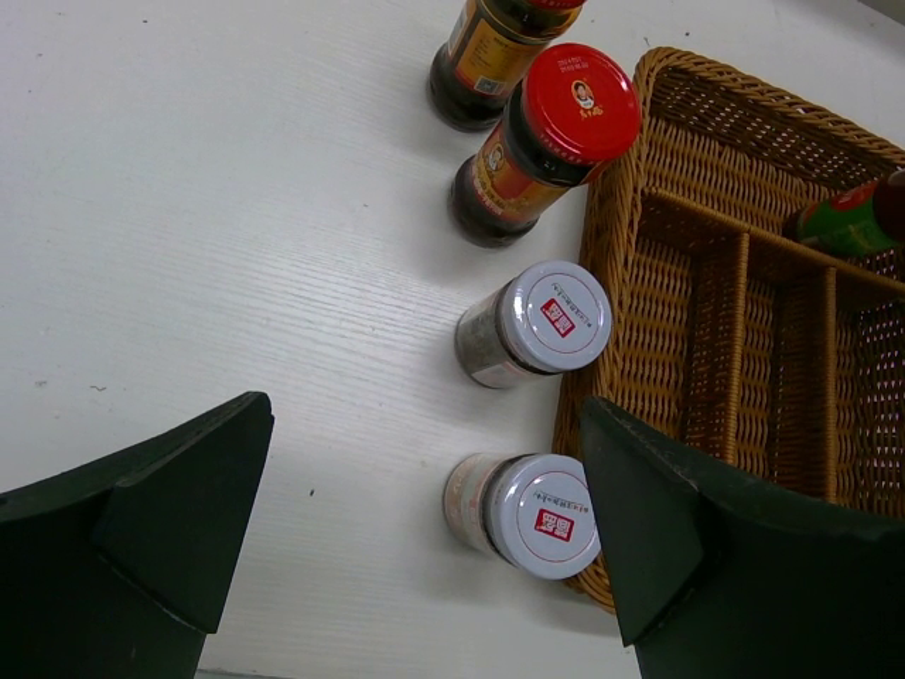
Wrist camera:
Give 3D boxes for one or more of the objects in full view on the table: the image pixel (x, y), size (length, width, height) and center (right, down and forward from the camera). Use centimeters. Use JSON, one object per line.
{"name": "jar with red lid", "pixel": [574, 112], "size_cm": [6.2, 6.1, 13.5], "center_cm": [4.5, -10.6, 34.2]}
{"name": "jar with white lid", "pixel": [555, 317], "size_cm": [6.2, 5.7, 9.5], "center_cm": [4.1, -0.4, 34.2]}

